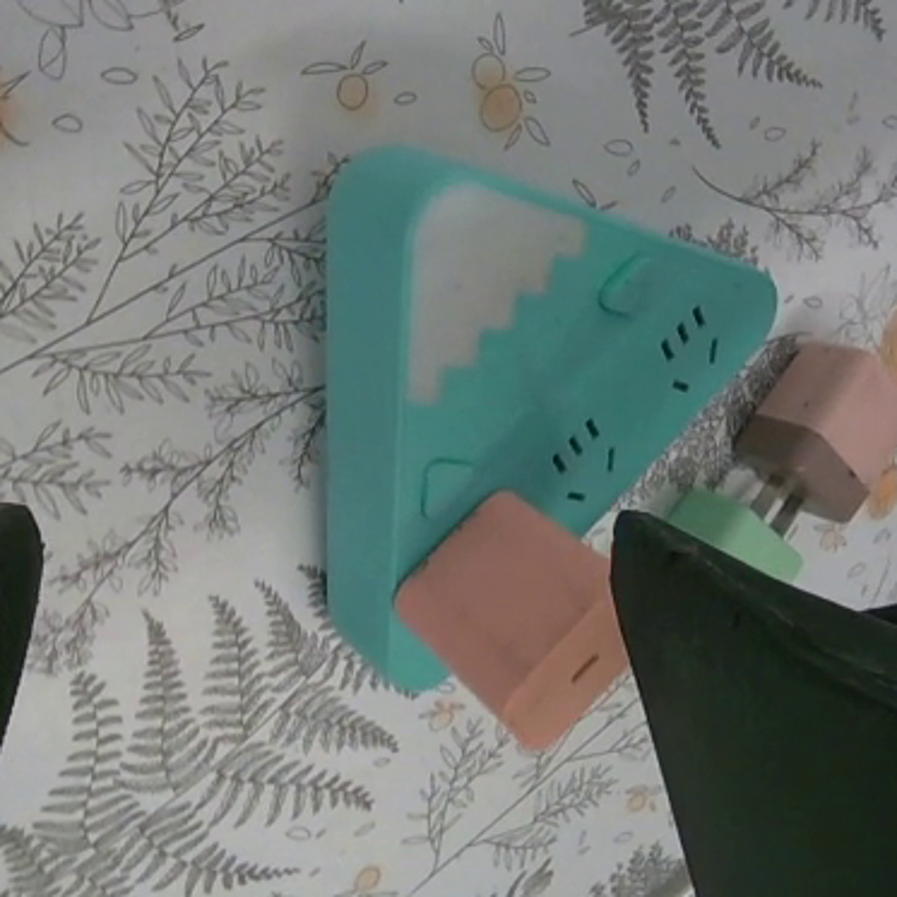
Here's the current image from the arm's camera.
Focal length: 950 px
How wide do my fingers need to spread to hold the salmon-pink plug? Tell me briefly.
Answer:
I'd say 4.8 centimetres.
Is the width of the pink block @ (830, 431) above 9 centimetres? (Y/N)
Answer:
N
Next: the salmon-pink plug or the small green block @ (732, 527), which is closer to the camera? Tell me briefly.
Answer:
The salmon-pink plug.
Which of the pink block @ (830, 431) and the teal triangular power strip is the camera farther from? Tell me briefly.
Answer:
That's the pink block.
Distance from the small green block @ (732, 527) to the pink block @ (830, 431)? Tell me briefly.
Answer:
Somewhere around 4.3 centimetres.
